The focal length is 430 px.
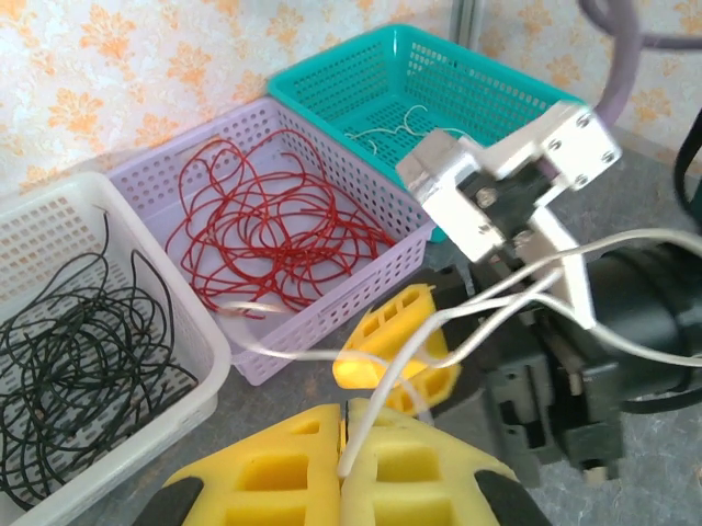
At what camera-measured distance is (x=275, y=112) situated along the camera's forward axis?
61.5 cm

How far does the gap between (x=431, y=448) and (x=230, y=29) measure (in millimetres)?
588

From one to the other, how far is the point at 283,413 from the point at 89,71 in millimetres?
420

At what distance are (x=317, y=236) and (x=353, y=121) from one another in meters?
0.25

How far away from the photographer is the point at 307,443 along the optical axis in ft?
0.24

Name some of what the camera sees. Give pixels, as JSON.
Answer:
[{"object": "off-white cable", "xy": [483, 296]}]

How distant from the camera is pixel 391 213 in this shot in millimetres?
504

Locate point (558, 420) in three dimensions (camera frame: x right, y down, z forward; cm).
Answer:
(7.4, 5.4, 14.9)

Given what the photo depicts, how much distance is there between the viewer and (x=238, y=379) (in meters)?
0.44

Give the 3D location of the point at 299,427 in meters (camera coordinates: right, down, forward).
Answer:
(-0.008, 0.030, 0.078)

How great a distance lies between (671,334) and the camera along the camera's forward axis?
15.5cm

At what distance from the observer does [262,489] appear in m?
0.07

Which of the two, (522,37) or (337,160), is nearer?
(337,160)

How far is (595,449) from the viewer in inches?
5.72

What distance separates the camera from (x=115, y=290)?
19.88 inches

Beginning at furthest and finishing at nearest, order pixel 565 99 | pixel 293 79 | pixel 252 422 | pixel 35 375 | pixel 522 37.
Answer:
pixel 522 37
pixel 293 79
pixel 565 99
pixel 35 375
pixel 252 422

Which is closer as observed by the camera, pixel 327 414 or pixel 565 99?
pixel 327 414

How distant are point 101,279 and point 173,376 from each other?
180 mm
